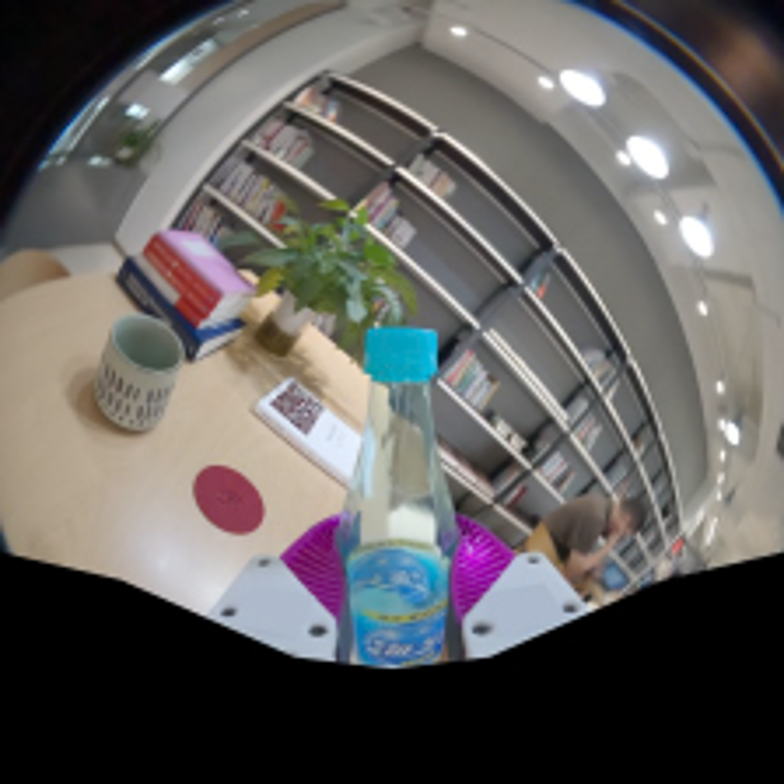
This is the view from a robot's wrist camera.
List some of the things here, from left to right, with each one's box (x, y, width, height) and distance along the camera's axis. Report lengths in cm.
- book: [116, 259, 129, 101], 37.9 cm
- book: [144, 231, 112, 87], 35.9 cm
- bookshelf: [175, 74, 507, 518], 216.9 cm
- red round coaster: [192, 466, 74, 70], 28.3 cm
- green potted plant: [217, 200, 199, 160], 51.7 cm
- book: [256, 378, 104, 108], 49.4 cm

